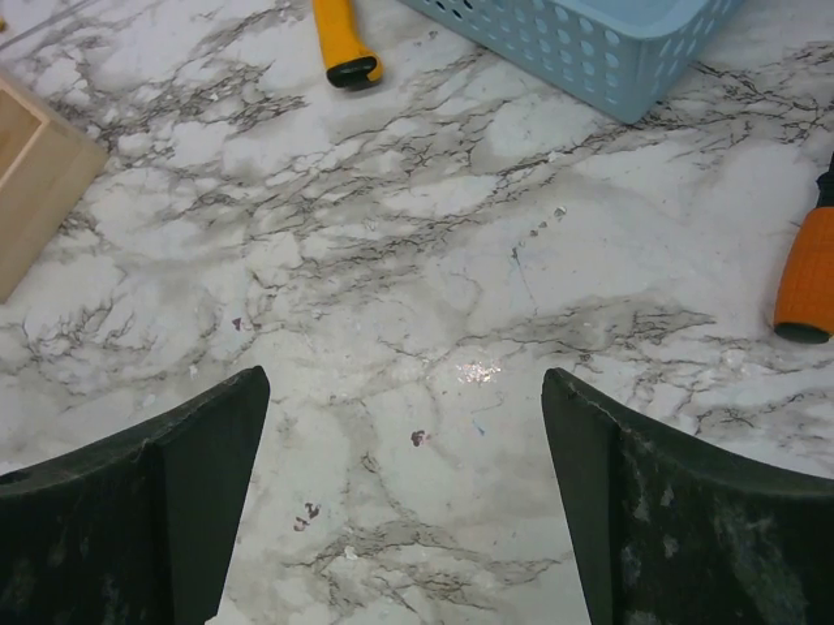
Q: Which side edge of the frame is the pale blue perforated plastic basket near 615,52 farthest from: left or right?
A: Left.
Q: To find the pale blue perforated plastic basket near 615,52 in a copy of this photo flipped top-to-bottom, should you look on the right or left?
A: Right.
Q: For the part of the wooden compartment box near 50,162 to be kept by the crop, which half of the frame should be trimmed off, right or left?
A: Right.
